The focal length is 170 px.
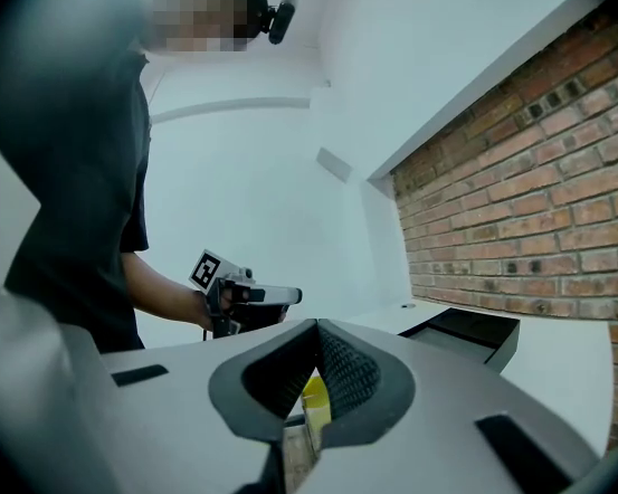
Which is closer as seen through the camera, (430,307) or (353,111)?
(430,307)

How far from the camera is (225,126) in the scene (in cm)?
97.8

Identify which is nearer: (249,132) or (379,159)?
(379,159)

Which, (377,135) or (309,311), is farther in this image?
(309,311)

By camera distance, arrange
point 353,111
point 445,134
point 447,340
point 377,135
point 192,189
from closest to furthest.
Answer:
point 447,340 < point 445,134 < point 377,135 < point 353,111 < point 192,189

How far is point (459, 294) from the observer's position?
0.52m

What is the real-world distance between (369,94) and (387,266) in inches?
35.54

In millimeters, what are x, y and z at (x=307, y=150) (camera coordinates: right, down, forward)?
(-14, -633, 1011)

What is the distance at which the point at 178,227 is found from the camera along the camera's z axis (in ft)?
2.90

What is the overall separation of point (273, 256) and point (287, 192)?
1.253 feet

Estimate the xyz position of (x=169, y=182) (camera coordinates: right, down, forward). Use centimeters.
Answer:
(-92.6, -40.7, 90.1)

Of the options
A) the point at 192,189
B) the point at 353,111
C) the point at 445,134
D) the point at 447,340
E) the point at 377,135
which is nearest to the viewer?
the point at 447,340

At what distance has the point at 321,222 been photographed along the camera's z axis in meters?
0.96

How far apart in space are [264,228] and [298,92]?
1.09 m

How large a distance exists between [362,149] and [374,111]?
8.36 inches

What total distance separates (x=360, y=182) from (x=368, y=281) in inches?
20.92

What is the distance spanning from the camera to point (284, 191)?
0.97 metres

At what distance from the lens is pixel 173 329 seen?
2.656ft

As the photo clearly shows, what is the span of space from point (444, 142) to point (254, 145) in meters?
1.06

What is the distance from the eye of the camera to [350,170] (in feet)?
2.96

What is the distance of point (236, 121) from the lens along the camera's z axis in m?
0.99

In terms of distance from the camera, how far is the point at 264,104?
102.7cm

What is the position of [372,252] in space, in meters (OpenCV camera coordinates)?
(0.319, 0.027, 0.811)
